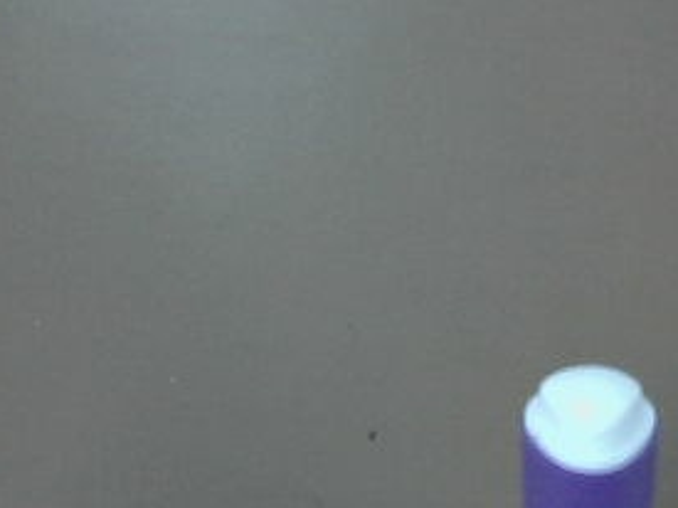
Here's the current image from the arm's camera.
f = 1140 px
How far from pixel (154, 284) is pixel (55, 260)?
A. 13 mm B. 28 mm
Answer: B
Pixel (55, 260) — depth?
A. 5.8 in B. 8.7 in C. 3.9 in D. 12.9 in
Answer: D
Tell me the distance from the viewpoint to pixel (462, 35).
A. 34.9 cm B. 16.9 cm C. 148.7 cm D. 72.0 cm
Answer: A
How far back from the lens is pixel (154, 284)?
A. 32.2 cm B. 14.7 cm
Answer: A
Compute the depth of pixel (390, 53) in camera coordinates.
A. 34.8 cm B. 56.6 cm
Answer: A
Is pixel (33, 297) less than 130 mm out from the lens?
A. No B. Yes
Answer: A
